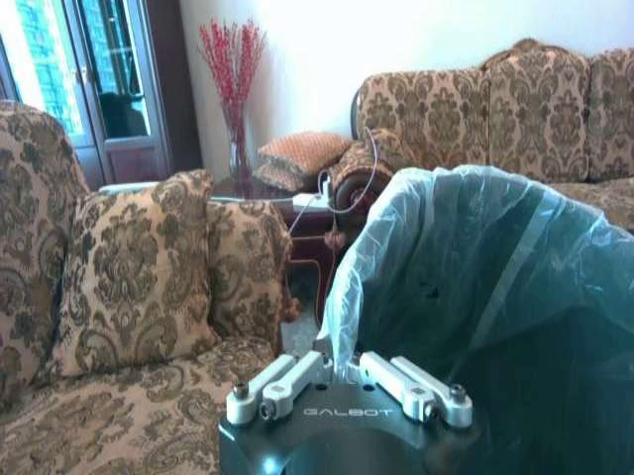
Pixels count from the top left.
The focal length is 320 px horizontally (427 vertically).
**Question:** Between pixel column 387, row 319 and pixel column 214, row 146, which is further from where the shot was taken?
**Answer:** Checking pixel column 214, row 146 against pixel column 387, row 319, the farther from the camera turns out to be pixel column 214, row 146.

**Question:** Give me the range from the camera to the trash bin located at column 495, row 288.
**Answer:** The z-distance from the camera to the trash bin located at column 495, row 288 is 246 millimetres.

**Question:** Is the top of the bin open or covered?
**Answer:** Open at the top

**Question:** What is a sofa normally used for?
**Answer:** A sofa is normally used for sitting or lounging on.

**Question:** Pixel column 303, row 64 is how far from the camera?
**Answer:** Pixel column 303, row 64 appears at a camera distance of 2091 millimetres.

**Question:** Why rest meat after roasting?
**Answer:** Resting lets the juices settle so that less is lost when the meat is cut.

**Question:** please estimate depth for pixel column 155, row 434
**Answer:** Looking through the camera, pixel column 155, row 434 is about 618 millimetres away.

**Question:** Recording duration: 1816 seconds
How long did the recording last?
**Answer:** The recording lasted 1816 seconds.

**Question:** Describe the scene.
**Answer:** This is a living room with ornately patterned sofas and cushions, and a small side table in the corner holding a vase of red decorative stems. A large container lined with a translucent bag stands on the right. A robot gripper is visible at the bottom of the view.

